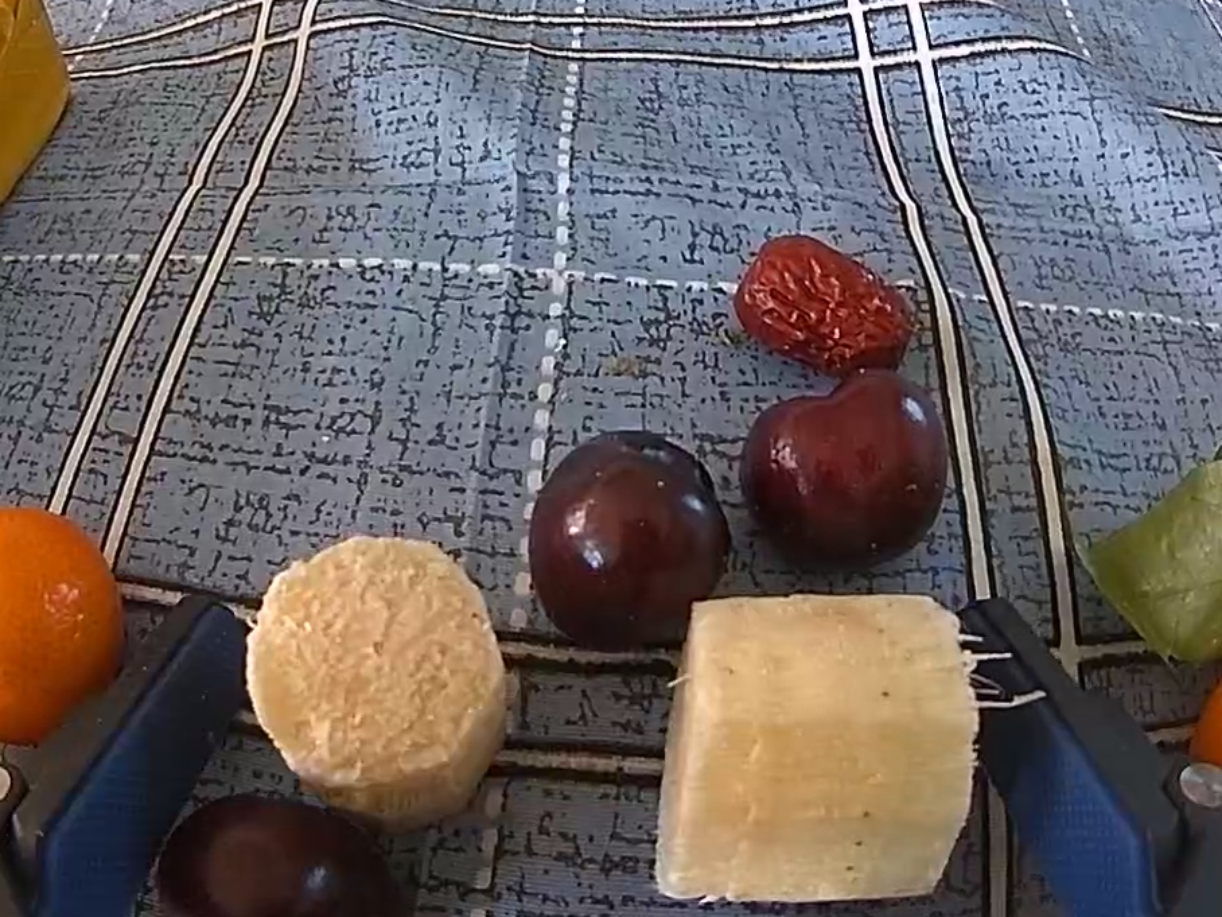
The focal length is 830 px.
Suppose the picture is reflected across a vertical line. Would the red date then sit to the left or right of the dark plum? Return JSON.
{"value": "left"}

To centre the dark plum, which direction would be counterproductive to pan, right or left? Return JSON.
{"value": "right"}

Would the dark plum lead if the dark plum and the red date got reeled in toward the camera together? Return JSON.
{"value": "yes"}

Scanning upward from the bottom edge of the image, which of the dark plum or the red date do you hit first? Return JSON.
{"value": "the dark plum"}

